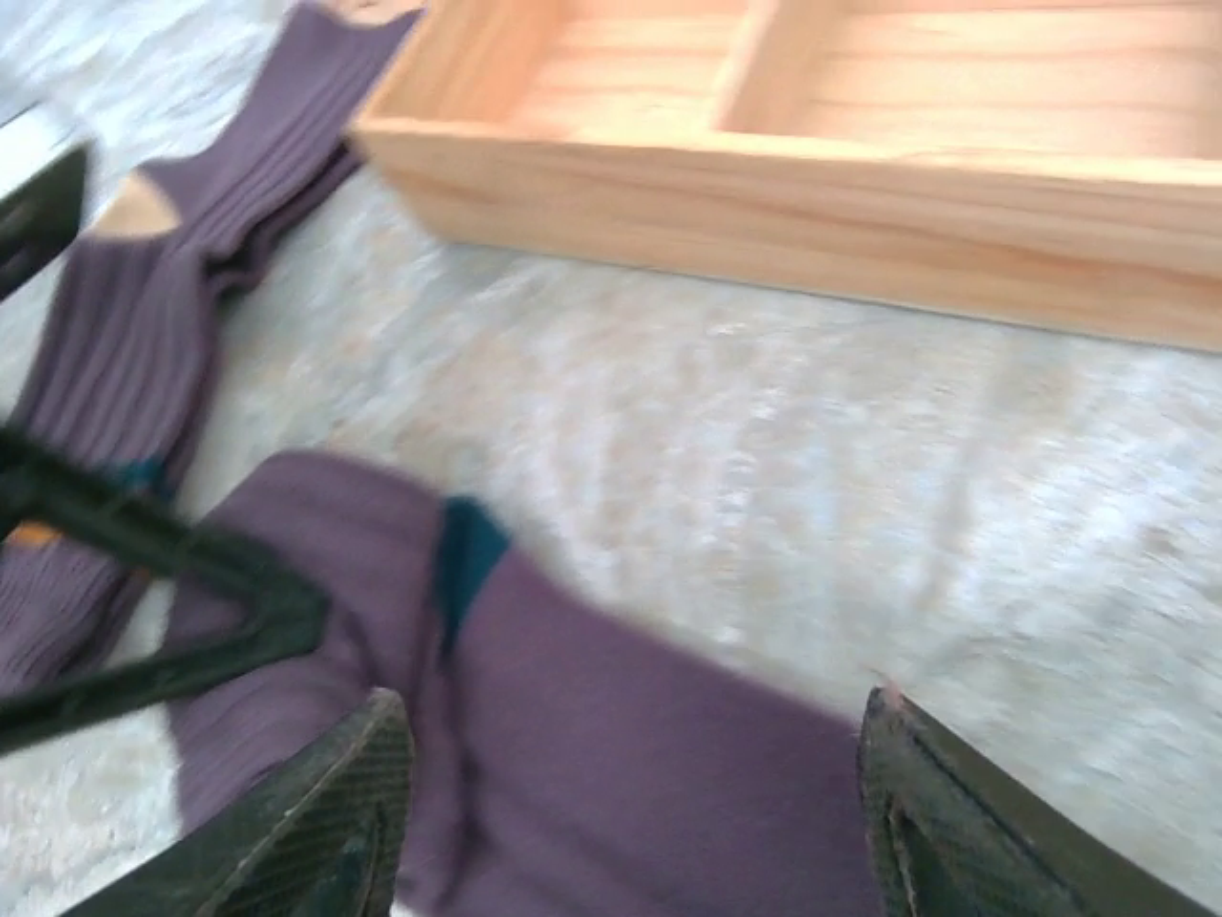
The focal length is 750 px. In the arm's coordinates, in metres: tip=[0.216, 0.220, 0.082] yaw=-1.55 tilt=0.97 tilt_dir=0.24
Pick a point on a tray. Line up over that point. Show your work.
Tray: at (1003, 161)
Spot straight below the gripper: (732, 776)
Error right in the image: about 0.069 m
Error up in the image: about 0.108 m
Image right, in the arm's axes = (cos(yaw), sin(yaw)) = (cos(-1.55), sin(-1.55)) = (0.021, -1.000)
Image up, in the arm's axes = (-sin(yaw), cos(yaw)) = (1.000, 0.021)
Move = error right * image right + error up * image up = 0.069 * (0.021, -1.000) + 0.108 * (1.000, 0.021) = (0.109, -0.067) m
Goal = tip + move = (0.216, 0.220) + (0.109, -0.067) = (0.325, 0.153) m
Distance to move = sqrt(0.109^2 + (-0.067)^2) = 0.128 m
Lined up to begin with (within 0.02 m)? 0.128 >= 0.02, so no
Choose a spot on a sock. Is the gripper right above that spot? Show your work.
Sock: at (600, 774)
Spot straight below the gripper: (732, 776)
Error right in the image: about -0.028 m
Error up in the image: about 0.002 m
Image right, in the arm's axes = (cos(yaw), sin(yaw)) = (cos(-1.55), sin(-1.55)) = (0.021, -1.000)
Image up, in the arm's axes = (-sin(yaw), cos(yaw)) = (1.000, 0.021)
Move = error right * image right + error up * image up = -0.028 * (0.021, -1.000) + 0.002 * (1.000, 0.021) = (0.001, 0.028) m
Goal = tip + move = (0.216, 0.220) + (0.001, 0.028) = (0.217, 0.248) m
Distance to move = sqrt(0.001^2 + 0.028^2) = 0.028 m
Lined up (within 0.02 m)? 0.028 >= 0.02, so no
